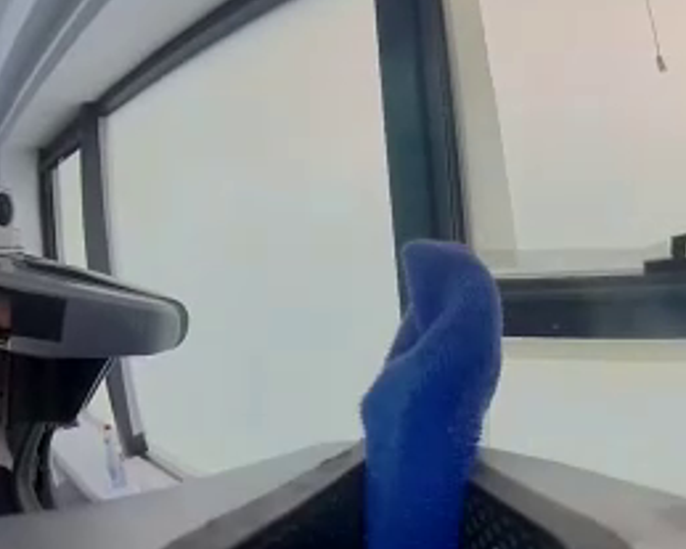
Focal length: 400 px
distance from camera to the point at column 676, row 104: 51 cm
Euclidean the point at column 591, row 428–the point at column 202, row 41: 154 cm
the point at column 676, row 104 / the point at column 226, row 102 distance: 120 cm
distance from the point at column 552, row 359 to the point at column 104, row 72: 186 cm
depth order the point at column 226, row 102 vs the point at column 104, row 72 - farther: the point at column 104, row 72
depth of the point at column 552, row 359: 70 cm
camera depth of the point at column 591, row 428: 66 cm
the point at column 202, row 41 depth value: 120 cm
